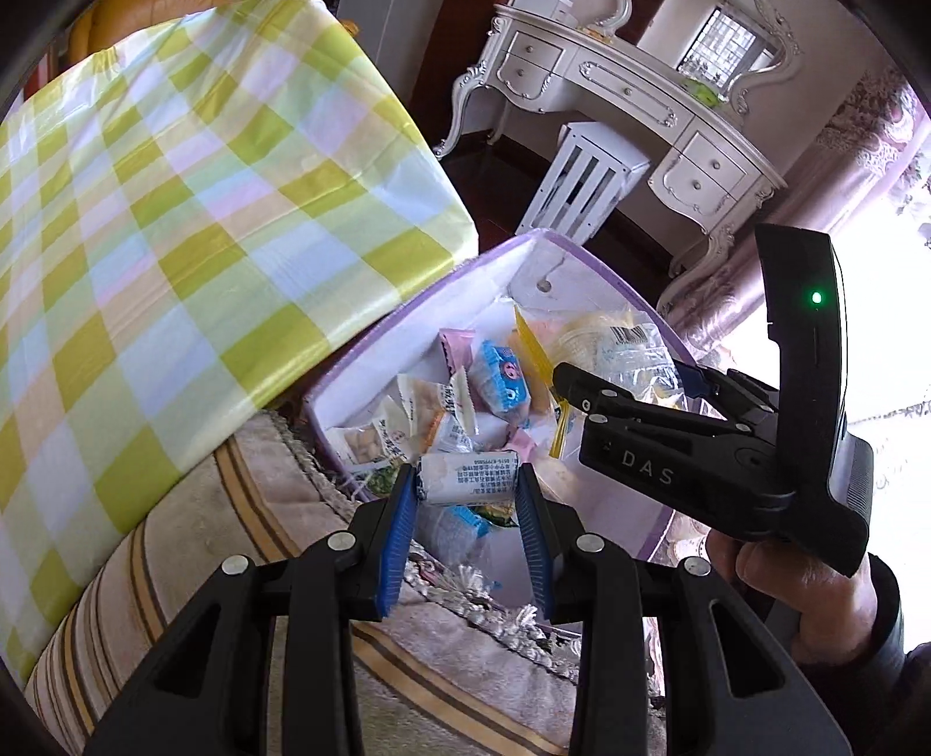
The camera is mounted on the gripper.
1. Give an estimate of the overall length of the small white snack roll seen at (483, 476). Give it in centimetres. A rough figure will do.
~3 cm
2. What is the distance between the camera and the small white snack roll seen at (483, 476) in centimetres? A rough figure will do.
~11 cm
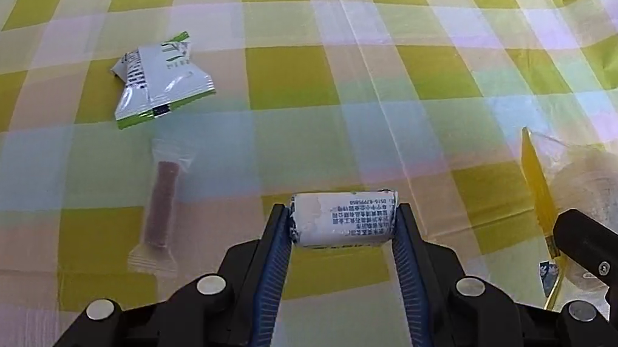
3. What is the distance between the camera and the small white snack roll seen at (332, 217) in centimetres? A rough figure will do.
~11 cm
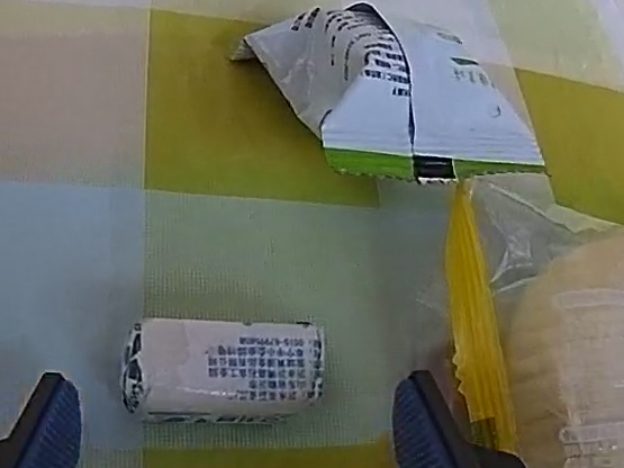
4. What is the distance between the camera and the small white snack roll seen at (188, 370) in centimetres? A rough figure will do.
~11 cm
